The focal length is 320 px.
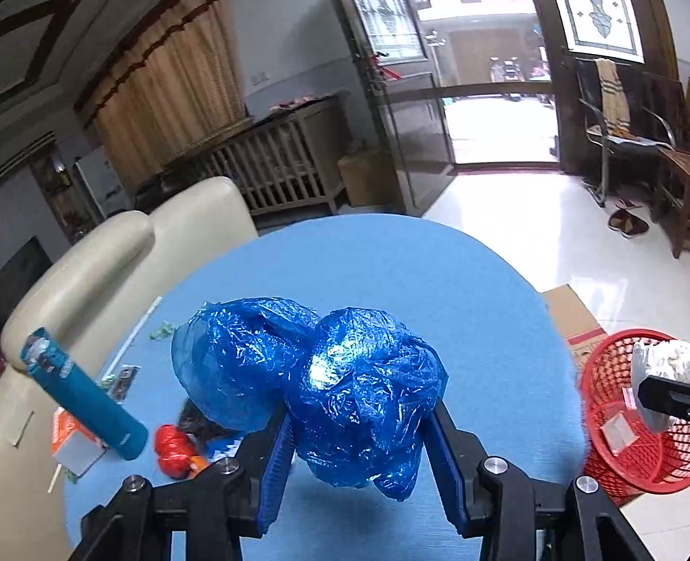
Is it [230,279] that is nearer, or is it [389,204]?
[230,279]

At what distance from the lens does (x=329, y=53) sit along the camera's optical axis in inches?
82.30

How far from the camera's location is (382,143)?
162.1 centimetres

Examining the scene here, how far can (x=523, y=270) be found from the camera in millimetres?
1295

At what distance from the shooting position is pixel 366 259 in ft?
1.87

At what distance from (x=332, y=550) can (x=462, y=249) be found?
0.47 meters

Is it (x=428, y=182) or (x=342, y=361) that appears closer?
(x=342, y=361)

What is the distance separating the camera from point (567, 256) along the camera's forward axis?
4.161ft

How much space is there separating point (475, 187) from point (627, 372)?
2034 mm

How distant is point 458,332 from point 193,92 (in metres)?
3.42

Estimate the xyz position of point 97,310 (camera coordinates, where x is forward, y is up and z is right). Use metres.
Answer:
(0.621, -0.051, -0.615)

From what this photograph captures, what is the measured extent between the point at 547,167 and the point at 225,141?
2503 millimetres

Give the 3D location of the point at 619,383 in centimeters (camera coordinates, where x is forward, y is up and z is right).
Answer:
(33.0, -13.6, 41.0)

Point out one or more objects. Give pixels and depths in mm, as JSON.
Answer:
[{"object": "blue plastic bag", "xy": [326, 377], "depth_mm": 103}, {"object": "blue table", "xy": [409, 276], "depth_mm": 491}]

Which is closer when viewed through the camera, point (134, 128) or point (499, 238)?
point (499, 238)

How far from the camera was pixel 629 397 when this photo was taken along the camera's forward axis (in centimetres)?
28.8

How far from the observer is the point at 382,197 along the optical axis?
2.26 metres

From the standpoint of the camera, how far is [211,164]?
2326mm
